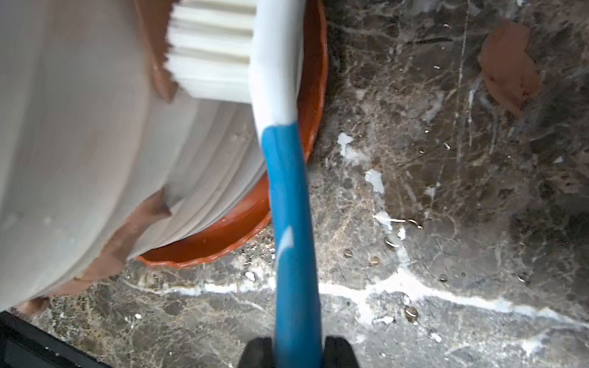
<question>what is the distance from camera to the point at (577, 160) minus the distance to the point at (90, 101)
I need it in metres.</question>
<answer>0.082m.</answer>
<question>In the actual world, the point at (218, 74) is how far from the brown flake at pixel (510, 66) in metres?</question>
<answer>0.144m.</answer>
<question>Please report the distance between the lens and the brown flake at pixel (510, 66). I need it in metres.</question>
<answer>0.170m.</answer>
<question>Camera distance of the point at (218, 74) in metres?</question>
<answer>0.089m.</answer>
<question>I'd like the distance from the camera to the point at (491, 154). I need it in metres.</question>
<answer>0.179m.</answer>
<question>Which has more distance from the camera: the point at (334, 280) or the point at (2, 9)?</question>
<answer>The point at (334, 280).</answer>
